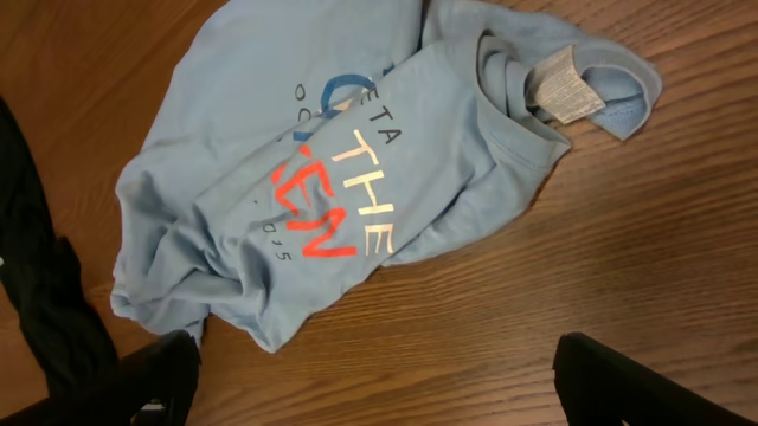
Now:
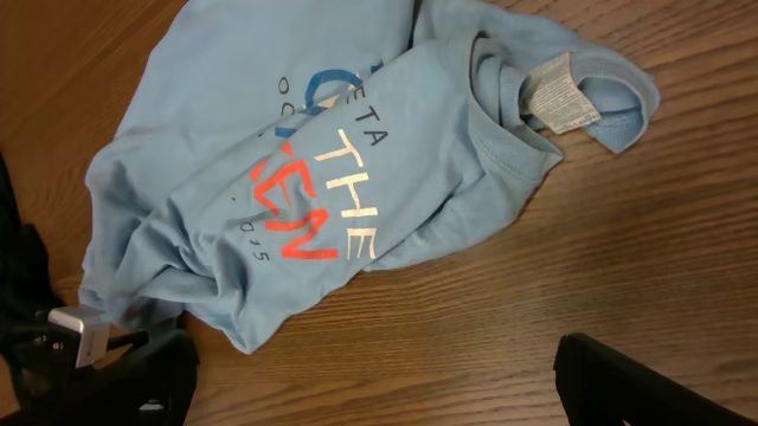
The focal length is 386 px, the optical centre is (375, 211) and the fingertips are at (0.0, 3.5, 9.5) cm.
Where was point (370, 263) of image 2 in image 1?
[388, 258]
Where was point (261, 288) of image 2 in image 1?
[283, 287]
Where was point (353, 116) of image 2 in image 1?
[367, 116]
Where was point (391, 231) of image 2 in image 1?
[407, 226]
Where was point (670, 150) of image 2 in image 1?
[676, 135]
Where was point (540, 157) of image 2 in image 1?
[548, 147]
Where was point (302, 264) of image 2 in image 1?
[322, 262]
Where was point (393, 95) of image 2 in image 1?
[405, 94]
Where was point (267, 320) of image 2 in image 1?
[290, 318]
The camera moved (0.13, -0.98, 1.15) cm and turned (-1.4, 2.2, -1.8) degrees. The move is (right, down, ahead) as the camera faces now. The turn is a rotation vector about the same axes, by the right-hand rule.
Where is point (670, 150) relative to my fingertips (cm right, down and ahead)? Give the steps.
Match in image 1: (676, 135)
Lens distortion: small
Without the rotation = (676, 135) rotated by (1.4, -2.2, 1.8) degrees = (656, 137)
Parallax in x = 656 - 670 = -14 px
Pixels from centre = 656 - 375 = 281 px
Depth = (focal length * move right - pixels from centre * move ahead) / parallax = (386 * 0.13 - 281 * 1.15) / (-14) = (50.18 - 323.15) / (-14) = -272.97 / (-14) = 19.5 cm
Right of the camera ~ 15.1 cm
Down from the camera ~ -3.1 cm
From the fingertips = (right, down, depth) - fingertips = (15.1, -3.1, 19.5) - (0.0, 3.5, 9.5) = (15.1, -6.6, 10.0) cm
Between the fingers? no
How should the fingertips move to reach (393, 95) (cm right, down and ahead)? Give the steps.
Match in image 1: (405, 94)
Lens distortion: small
Without the rotation = (405, 94) rotated by (1.4, -2.2, 1.8) degrees = (394, 85)
Parallax in y = 85 - 95 = -10 px
Pixels from centre = 85 - 211 = -126 px
Depth = (focal length * move down - pixels from centre * move ahead) / parallax = (386 * (-0.98) - (-126) * 1.15) / (-10) = (-378.28 - (-144.9)) / (-10) = -233.38 / (-10) = 23.3 cm
Right of the camera = (x - centre x) * depth / focal length = (393 - 375) * 23.3 / 386 = 1.1 cm
Down from the camera = (y - centre y) * depth / focal length = (95 - 211) * 23.3 / 386 = -7.0 cm
From the fingertips = (right, down, depth) - fingertips = (1.1, -7.0, 23.3) - (0.0, 3.5, 9.5) = (1.1, -10.5, 13.8) cm
Between the fingers? no
